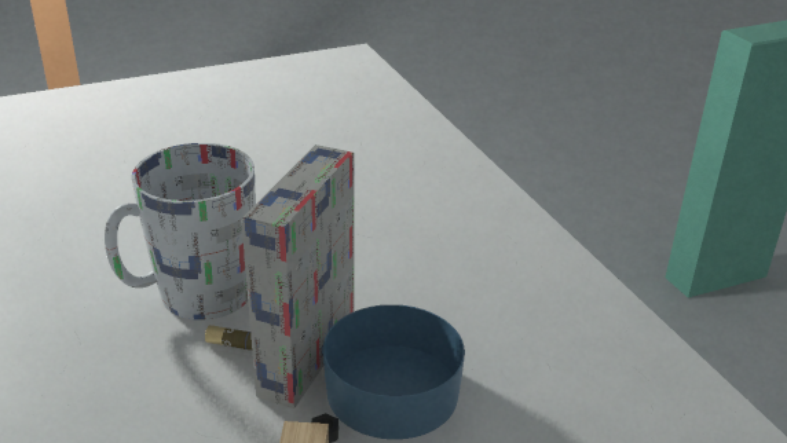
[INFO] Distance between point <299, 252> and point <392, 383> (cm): 14.1 centimeters
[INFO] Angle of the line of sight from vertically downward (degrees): 58 deg
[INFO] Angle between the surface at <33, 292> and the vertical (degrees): 90 deg
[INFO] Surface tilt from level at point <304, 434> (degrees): 0 deg
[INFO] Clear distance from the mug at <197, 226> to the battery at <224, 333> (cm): 2.0 centimeters
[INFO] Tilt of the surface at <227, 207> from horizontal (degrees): 88 deg
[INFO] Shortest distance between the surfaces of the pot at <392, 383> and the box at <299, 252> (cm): 0.8 centimeters
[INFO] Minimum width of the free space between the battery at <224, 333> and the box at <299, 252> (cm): 1.6 centimeters
